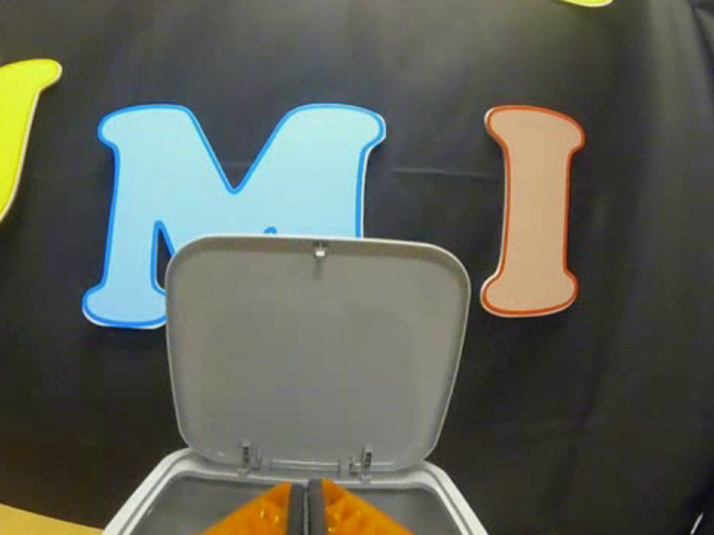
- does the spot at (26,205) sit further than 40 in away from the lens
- no
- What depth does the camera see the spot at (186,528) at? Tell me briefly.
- In this image, the depth of the spot at (186,528) is roughly 12 in.
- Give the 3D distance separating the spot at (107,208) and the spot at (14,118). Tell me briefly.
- The spot at (14,118) lies at a distance from the spot at (107,208) of about 8 in.
